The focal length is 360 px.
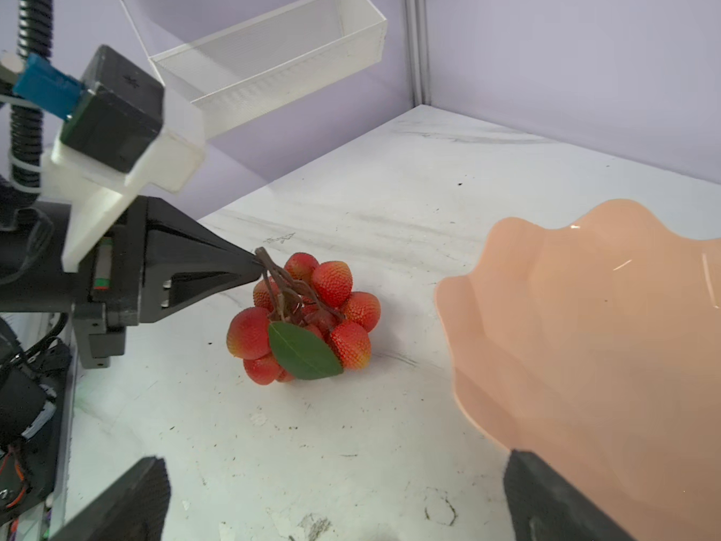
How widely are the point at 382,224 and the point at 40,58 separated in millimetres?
405

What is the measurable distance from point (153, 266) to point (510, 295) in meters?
0.284

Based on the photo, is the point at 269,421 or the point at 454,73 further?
the point at 454,73

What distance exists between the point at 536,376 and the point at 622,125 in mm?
394

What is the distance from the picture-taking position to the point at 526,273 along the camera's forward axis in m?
0.340

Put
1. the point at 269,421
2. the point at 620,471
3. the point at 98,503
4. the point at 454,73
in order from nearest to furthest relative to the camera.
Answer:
the point at 98,503
the point at 620,471
the point at 269,421
the point at 454,73

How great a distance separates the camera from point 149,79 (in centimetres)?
13.9

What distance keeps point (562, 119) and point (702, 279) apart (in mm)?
354

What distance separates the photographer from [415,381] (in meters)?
0.322

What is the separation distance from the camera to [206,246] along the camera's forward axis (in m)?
0.215

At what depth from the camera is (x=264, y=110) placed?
1.689 ft

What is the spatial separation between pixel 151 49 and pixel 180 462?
1.711ft

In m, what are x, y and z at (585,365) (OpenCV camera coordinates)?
(0.174, 0.069, 0.299)

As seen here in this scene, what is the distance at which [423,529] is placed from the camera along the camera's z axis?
0.245 m

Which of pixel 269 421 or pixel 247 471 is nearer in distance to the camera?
pixel 247 471

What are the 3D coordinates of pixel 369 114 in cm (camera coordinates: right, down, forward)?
(1.5, -31.0, 76.7)

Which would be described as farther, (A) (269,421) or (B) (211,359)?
(B) (211,359)

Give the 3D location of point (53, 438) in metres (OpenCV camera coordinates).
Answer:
(-0.305, 0.156, 0.336)

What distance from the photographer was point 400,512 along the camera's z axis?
0.835 feet

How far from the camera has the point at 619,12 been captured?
452 mm

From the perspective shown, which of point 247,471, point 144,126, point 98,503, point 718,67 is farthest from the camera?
point 718,67

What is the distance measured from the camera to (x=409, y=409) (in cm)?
30.5

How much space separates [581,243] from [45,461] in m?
0.528
